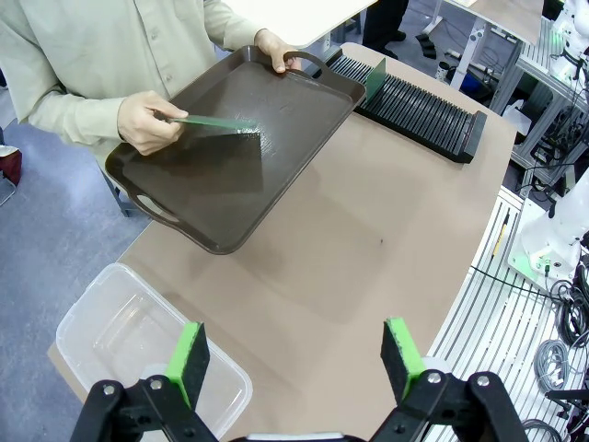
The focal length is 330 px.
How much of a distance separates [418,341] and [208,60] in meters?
0.700

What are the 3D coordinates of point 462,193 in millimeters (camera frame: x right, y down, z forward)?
(381, -71, 688)

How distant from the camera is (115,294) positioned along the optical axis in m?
0.537

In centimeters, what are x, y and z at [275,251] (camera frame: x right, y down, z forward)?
(-3.6, 5.0, 62.8)

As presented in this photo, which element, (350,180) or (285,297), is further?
(350,180)

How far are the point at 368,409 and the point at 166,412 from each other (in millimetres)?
513

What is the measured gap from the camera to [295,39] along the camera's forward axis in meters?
0.947

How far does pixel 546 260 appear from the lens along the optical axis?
697 millimetres

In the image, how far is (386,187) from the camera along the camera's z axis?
69.3 centimetres

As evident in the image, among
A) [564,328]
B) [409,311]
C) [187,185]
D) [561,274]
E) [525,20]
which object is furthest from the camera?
[525,20]

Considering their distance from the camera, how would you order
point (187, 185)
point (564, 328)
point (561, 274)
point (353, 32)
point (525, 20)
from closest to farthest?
1. point (187, 185)
2. point (564, 328)
3. point (561, 274)
4. point (525, 20)
5. point (353, 32)

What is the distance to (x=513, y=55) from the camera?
1.468 meters

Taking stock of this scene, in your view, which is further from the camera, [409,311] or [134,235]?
[134,235]

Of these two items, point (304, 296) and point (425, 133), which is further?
point (425, 133)

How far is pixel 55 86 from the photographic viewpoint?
468 millimetres

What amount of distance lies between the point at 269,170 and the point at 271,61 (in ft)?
0.887

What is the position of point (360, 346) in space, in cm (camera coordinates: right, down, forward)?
(11.4, 21.2, 54.7)

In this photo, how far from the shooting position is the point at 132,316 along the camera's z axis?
0.568m

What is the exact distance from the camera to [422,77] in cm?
85.8

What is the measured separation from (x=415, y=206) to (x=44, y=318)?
6.050ft

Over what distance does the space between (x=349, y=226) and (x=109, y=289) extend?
1.540 feet

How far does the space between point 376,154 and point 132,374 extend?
68.8 centimetres

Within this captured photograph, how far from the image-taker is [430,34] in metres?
2.423
